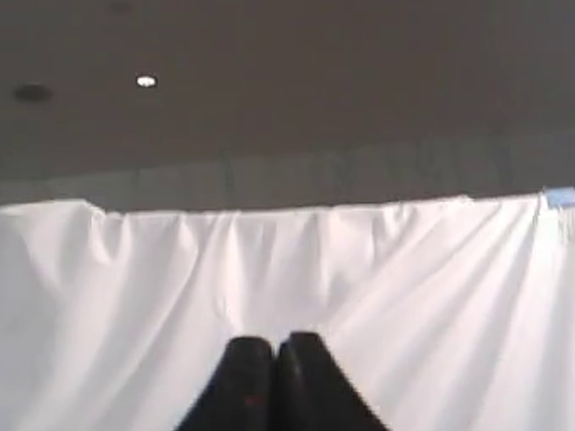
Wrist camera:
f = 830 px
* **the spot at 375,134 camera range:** 2.82 meters.
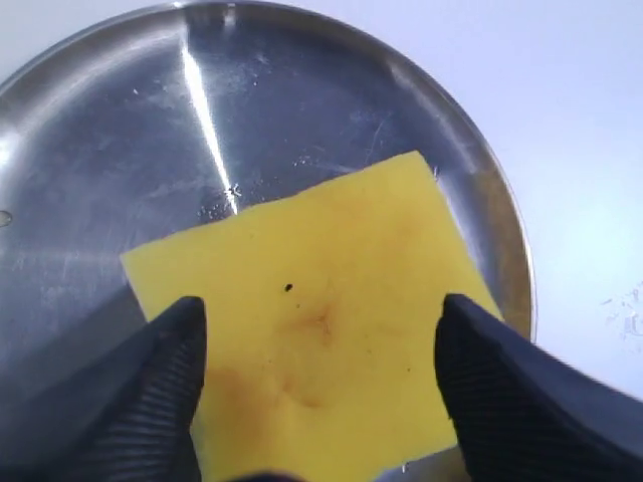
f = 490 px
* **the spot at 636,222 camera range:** 0.27 meters.
